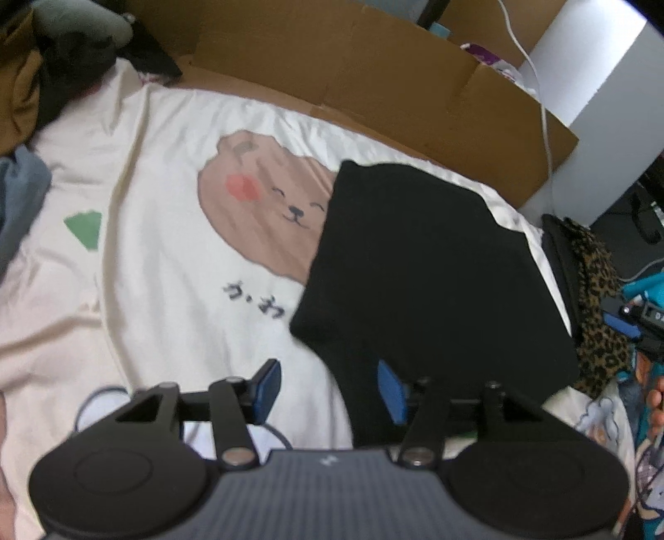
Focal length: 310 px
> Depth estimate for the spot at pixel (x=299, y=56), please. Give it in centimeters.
42 cm
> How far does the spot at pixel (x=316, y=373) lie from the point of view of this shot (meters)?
0.22 m
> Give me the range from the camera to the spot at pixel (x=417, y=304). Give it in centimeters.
26 cm
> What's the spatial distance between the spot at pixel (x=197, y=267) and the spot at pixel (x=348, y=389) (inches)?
6 in
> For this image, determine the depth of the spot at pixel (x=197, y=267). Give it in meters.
0.22 m
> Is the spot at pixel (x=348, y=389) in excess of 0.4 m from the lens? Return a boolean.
False
